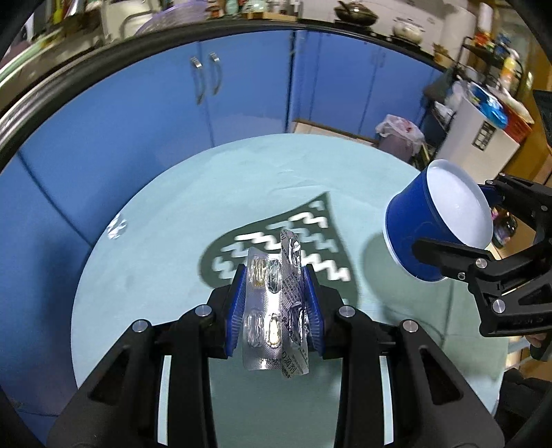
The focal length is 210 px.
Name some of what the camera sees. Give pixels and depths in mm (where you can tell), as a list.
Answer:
- small crumpled clear wrapper (116,226)
- blue cup (411,224): 117 mm
- round table (166,248): 196 mm

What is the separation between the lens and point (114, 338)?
0.133 meters

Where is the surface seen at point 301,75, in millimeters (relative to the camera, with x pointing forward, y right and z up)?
(1121, 162, 930)

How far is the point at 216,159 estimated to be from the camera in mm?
282

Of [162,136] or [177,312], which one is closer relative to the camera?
[177,312]

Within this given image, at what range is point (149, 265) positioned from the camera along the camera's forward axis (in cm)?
18.3

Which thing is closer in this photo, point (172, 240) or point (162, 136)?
point (172, 240)

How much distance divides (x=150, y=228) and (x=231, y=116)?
447 mm

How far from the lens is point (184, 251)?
0.639ft

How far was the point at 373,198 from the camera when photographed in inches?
9.62

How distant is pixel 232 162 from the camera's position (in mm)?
278

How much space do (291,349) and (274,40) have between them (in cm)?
89.0

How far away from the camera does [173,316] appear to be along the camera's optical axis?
0.511 ft

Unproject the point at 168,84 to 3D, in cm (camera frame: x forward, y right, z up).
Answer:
(27.8, -18.5, 23.7)

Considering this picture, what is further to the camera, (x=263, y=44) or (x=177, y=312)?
(x=263, y=44)

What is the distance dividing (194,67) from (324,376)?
19.81 inches

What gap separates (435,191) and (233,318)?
131mm

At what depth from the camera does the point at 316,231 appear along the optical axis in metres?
0.214
